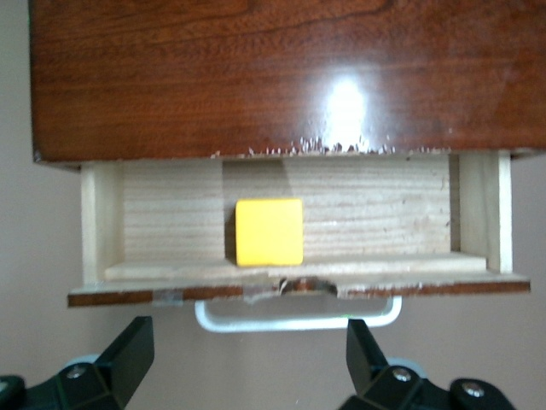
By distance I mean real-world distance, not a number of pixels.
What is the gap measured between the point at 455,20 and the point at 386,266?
0.582ft

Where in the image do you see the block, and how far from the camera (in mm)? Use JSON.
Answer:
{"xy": [269, 231], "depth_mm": 246}

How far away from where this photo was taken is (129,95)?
205 mm

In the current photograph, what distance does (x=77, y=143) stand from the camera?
8.04 inches

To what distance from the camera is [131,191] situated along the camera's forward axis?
285 millimetres

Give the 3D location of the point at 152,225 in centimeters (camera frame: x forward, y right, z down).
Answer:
(28.5, -10.6, 1.6)

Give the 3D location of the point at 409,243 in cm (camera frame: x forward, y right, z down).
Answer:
(29.6, 12.0, 3.4)

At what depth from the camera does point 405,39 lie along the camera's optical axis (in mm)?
213

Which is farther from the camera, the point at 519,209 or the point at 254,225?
the point at 519,209

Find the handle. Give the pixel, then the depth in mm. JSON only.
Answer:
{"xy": [299, 324], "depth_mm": 290}

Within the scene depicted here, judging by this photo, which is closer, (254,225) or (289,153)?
(289,153)

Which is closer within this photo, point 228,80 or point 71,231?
point 228,80

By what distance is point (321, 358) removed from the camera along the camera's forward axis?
410mm

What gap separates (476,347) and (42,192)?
575 millimetres

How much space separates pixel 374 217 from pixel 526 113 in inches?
5.19

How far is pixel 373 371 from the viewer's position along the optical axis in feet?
0.37

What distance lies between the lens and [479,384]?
96 mm

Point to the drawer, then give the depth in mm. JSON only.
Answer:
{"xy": [171, 222], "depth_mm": 286}

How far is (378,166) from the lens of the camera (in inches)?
11.62

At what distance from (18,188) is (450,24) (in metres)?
0.47
